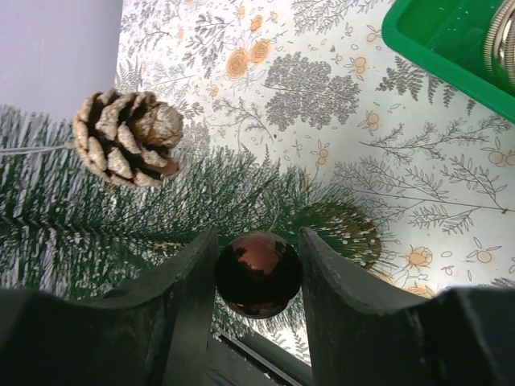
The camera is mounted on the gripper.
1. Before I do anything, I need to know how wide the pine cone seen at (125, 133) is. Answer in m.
The pine cone seen at (125, 133): about 0.036 m.
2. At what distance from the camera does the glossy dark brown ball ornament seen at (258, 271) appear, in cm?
Close to 11.6 cm.
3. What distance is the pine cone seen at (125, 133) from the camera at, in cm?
Roughly 10.9 cm from the viewpoint.
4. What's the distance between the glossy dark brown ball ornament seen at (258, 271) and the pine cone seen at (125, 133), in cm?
It comes to 6.8 cm.
